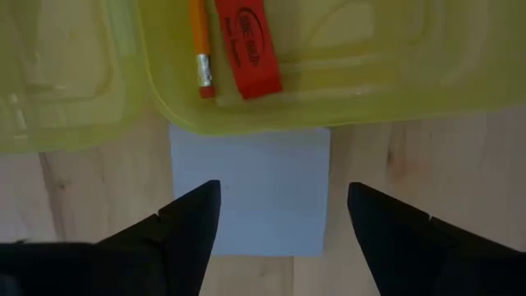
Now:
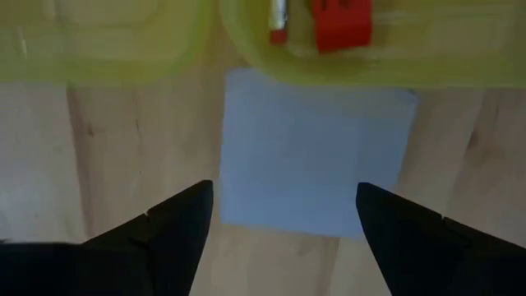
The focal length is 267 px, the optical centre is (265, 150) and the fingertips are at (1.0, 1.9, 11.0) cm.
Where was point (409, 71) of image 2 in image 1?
[320, 111]
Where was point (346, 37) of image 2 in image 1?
[261, 88]
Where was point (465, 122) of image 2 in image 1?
[379, 147]
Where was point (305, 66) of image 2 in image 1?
[233, 116]
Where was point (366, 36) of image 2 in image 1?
[277, 86]
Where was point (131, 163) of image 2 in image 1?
[99, 208]
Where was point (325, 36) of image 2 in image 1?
[244, 88]
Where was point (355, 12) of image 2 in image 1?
[264, 66]
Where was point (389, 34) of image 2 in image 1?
[297, 81]
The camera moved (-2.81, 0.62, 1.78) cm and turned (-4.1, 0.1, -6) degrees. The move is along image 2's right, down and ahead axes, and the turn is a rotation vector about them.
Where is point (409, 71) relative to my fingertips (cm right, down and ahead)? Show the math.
In image 1: (320, 111)
Lens distortion: small
Without the rotation = (320, 111) rotated by (4.1, -0.1, 6) degrees = (325, 97)
Parallax in x = 325 - 409 = -84 px
Pixels from centre = 325 - 265 = 60 px
Depth = (focal length * move right - pixels from centre * move ahead) / parallax = (267 * (-2.81) - 60 * 1.78) / (-84) = (-750.27 - 106.8) / (-84) = -857.07 / (-84) = 10.2 cm
Right of the camera = (x - centre x) * depth / focal length = (409 - 265) * 10.2 / 267 = 5.5 cm
Down from the camera = (y - centre y) * depth / focal length = (71 - 150) * 10.2 / 267 = -3.0 cm
From the fingertips = (right, down, depth) - fingertips = (5.5, -3.0, 10.2) - (1.0, 1.9, 11.0) = (4.5, -4.9, -0.8) cm
Between the fingers? no
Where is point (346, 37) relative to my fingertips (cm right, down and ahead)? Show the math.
In image 1: (261, 88)
Lens distortion: small
Without the rotation = (261, 88) rotated by (4.1, -0.1, 6) degrees = (268, 67)
Parallax in x = 268 - 346 = -78 px
Pixels from centre = 268 - 265 = 3 px
Depth = (focal length * move right - pixels from centre * move ahead) / parallax = (267 * (-2.81) - 3 * 1.78) / (-78) = (-750.27 - 5.34) / (-78) = -755.61 / (-78) = 9.7 cm
Right of the camera = (x - centre x) * depth / focal length = (346 - 265) * 9.7 / 267 = 2.9 cm
Down from the camera = (y - centre y) * depth / focal length = (37 - 150) * 9.7 / 267 = -4.1 cm
From the fingertips = (right, down, depth) - fingertips = (2.9, -4.1, 9.7) - (1.0, 1.9, 11.0) = (1.9, -6.0, -1.3) cm
Between the fingers? no
